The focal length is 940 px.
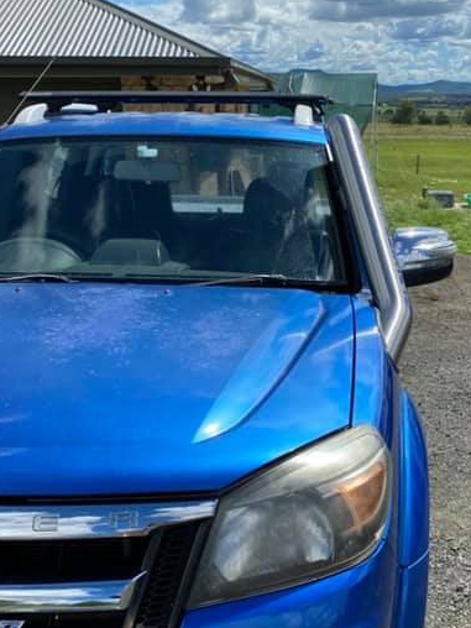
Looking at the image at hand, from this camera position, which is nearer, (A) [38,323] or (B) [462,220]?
(A) [38,323]

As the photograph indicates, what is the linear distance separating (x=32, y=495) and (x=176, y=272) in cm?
143

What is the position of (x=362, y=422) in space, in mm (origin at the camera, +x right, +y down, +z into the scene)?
(272, 230, 1996)

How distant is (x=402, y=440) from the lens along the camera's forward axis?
7.88 feet

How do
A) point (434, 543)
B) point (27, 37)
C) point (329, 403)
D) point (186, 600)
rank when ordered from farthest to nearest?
point (27, 37) > point (434, 543) > point (329, 403) > point (186, 600)

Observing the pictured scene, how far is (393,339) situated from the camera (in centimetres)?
260

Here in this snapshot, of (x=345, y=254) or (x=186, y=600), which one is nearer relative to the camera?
(x=186, y=600)

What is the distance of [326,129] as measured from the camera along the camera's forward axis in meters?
3.61

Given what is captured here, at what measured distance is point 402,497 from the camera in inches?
85.5

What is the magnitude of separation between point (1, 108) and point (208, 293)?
11.0m

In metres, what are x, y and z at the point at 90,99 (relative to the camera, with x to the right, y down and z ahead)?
(-0.63, -0.94, 4.41)

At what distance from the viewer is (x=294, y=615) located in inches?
67.7

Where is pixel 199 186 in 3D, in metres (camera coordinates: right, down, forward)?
(-0.12, -0.45, 3.42)

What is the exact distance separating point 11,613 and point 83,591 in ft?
0.45

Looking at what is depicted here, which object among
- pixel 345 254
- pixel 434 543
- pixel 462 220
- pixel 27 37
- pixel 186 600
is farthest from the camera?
pixel 462 220

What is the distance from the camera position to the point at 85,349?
2350 mm

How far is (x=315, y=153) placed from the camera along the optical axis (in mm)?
3464

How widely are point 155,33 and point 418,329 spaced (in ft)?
20.2

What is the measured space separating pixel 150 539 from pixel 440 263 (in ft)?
7.04

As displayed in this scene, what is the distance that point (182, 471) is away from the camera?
69.4 inches

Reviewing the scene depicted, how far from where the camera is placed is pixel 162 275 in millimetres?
3060

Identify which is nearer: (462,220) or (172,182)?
(172,182)

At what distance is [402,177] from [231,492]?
25.2 meters
